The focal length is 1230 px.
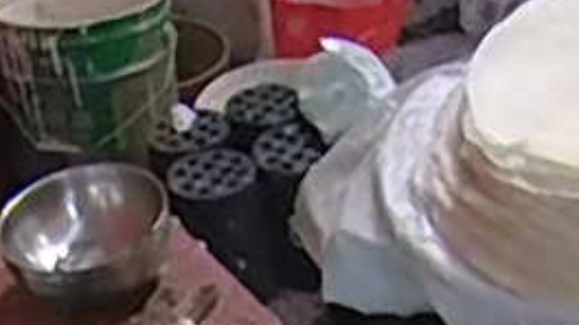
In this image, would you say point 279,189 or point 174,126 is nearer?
point 279,189

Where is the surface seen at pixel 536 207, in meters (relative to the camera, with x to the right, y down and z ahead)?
(0.203, 0.037, 1.006)

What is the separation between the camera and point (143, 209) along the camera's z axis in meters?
1.119

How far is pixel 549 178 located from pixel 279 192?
1.540 ft

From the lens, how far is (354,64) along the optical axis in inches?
57.47

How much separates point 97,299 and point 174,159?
0.449 meters

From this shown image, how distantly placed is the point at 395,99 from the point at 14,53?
0.891 meters

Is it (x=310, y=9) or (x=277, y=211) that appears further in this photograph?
(x=310, y=9)

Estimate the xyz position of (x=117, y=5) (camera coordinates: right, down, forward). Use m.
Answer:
(-0.309, -0.281, 2.222)

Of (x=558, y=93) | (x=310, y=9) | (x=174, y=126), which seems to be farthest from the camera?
(x=310, y=9)

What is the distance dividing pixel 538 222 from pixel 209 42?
68.72 inches

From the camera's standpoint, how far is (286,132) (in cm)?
149.3

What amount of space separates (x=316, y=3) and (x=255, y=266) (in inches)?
54.27

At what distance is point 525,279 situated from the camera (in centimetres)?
105.3

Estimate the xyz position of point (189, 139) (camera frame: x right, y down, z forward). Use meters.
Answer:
(-0.122, -0.028, 1.516)

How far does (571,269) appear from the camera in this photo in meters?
1.015

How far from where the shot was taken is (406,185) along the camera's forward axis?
3.897ft

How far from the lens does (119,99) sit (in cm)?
207.5

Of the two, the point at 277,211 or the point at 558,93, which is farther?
the point at 277,211

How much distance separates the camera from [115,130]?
82.15 inches

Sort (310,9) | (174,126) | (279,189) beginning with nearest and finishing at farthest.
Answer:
(279,189)
(174,126)
(310,9)

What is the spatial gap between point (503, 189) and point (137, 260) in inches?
12.66

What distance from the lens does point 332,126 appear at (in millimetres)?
1476
